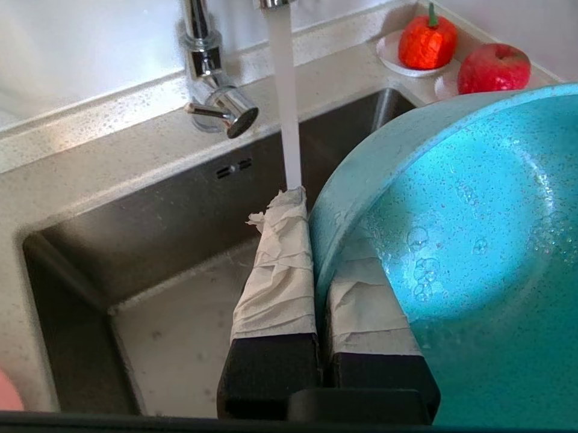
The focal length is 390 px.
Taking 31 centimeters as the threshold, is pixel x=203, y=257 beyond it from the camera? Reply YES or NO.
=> YES
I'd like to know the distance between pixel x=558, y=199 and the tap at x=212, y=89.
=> They're about 34.5 centimeters apart.
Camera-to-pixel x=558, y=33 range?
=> It's roughly 44.9 centimeters from the lens.
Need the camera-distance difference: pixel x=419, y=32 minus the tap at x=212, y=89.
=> About 10.6 centimeters further away.
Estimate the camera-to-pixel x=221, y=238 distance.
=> Around 59.3 centimeters.
